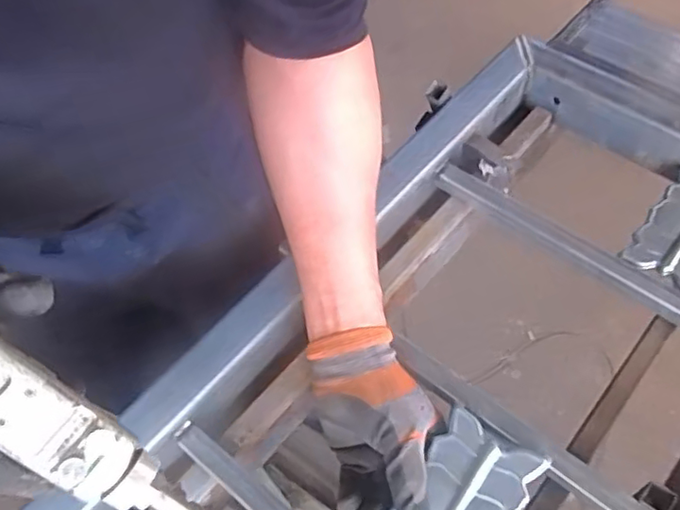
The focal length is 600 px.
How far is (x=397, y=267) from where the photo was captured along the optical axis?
1.899 ft

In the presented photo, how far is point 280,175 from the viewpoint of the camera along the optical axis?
1.485 feet

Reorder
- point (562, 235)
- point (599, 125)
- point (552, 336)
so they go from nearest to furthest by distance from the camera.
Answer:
point (562, 235) → point (599, 125) → point (552, 336)

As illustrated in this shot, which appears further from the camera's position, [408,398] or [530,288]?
[530,288]

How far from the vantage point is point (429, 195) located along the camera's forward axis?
2.053 ft

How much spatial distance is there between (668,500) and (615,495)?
0.036 metres

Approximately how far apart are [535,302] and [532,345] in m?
0.125

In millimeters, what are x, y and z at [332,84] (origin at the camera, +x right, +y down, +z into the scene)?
(-3, -116, 425)

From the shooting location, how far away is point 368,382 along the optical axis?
425 mm

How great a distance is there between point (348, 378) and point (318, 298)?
0.210 ft

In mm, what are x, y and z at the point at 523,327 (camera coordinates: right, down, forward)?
(473, 187, 1476)

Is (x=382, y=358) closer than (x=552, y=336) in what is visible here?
Yes

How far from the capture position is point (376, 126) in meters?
0.453

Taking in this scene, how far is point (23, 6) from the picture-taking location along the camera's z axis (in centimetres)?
25.2

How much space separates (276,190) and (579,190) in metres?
1.158

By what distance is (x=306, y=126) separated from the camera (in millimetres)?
433

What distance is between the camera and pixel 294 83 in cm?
42.9

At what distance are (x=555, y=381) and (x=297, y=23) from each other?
4.057 feet

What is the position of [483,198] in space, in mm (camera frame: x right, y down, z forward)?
(143, -54, 584)

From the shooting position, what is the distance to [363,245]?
1.462 feet

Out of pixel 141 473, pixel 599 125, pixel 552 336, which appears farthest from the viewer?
pixel 552 336

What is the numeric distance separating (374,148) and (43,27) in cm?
23.9

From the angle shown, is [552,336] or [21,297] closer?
[21,297]
